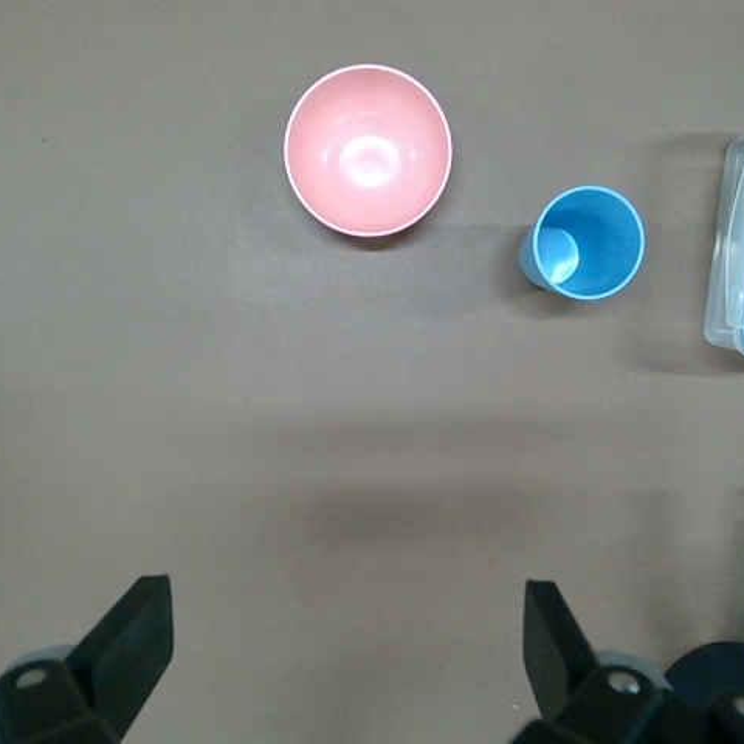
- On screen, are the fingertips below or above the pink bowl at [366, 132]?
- The fingertips appear below the pink bowl at [366, 132] in the image.
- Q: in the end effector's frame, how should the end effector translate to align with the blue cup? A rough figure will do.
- Move 7 in to the right and 5 in up to align with the blue cup.
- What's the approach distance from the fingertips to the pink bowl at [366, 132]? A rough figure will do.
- 15 in along the approach axis.
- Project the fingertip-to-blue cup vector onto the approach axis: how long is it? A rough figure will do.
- Estimated 15 in.
